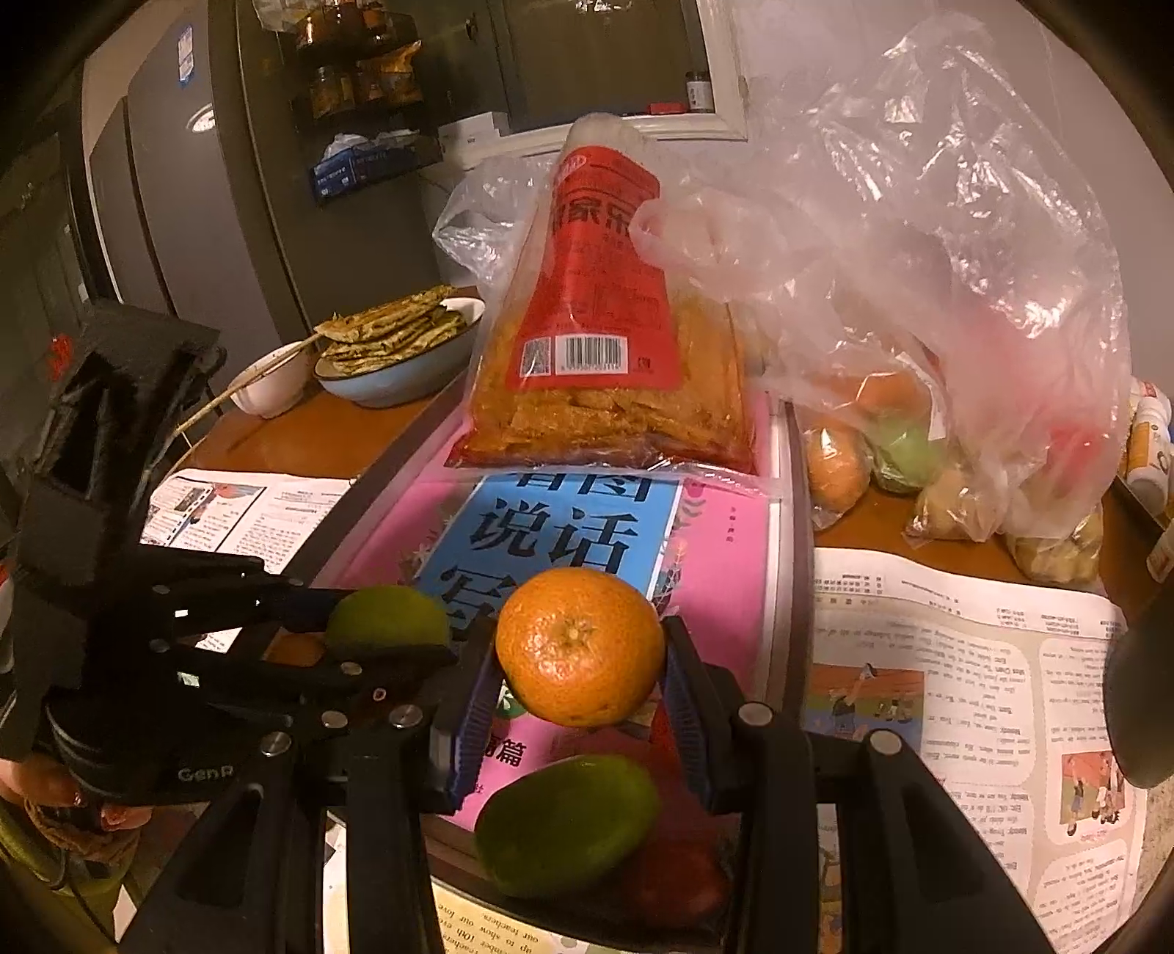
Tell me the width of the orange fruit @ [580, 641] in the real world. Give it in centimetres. 4.0 centimetres
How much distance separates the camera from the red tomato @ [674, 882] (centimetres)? 8.3 centimetres
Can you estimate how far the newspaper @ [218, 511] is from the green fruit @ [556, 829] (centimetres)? 39.8 centimetres
